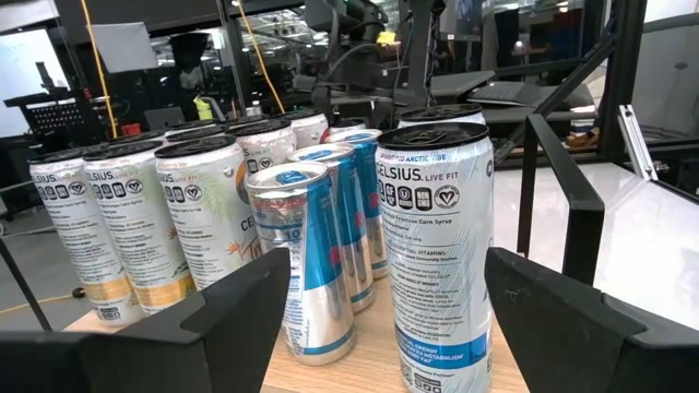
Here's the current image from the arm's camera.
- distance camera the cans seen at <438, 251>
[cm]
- Somewhere near 16.7 cm.
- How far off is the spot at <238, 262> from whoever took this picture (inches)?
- I'd say 9.9 in.
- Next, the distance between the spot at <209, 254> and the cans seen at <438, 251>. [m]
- Estimated: 0.161 m.
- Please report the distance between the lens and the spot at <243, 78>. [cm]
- 334.7 cm.
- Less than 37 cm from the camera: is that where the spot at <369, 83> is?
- No
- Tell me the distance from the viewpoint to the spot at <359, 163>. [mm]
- The depth is 274 mm.
